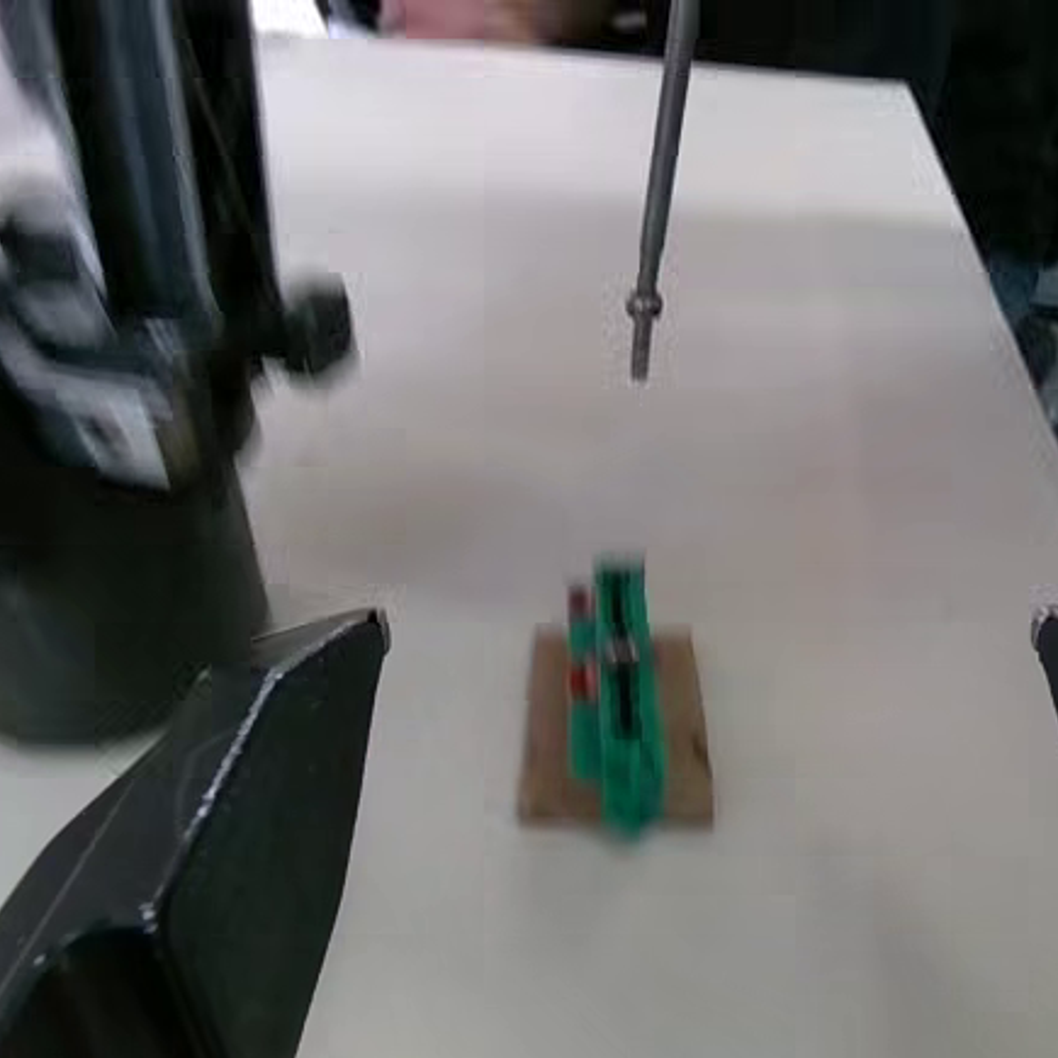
A grasp on the green screw block near (616, 704) requires a jaw opening of about 1.3 cm.
Along the camera's viewing axis, the green screw block near (616, 704) is 14.0 cm out.
